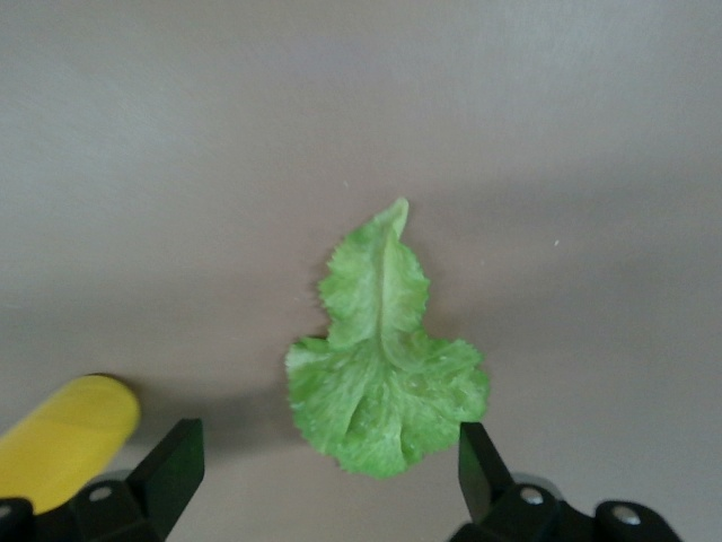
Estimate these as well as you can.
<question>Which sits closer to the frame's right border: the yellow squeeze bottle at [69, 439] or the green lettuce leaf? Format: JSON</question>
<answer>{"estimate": "the green lettuce leaf"}</answer>
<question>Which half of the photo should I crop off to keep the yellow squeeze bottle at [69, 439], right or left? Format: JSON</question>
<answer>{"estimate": "right"}</answer>
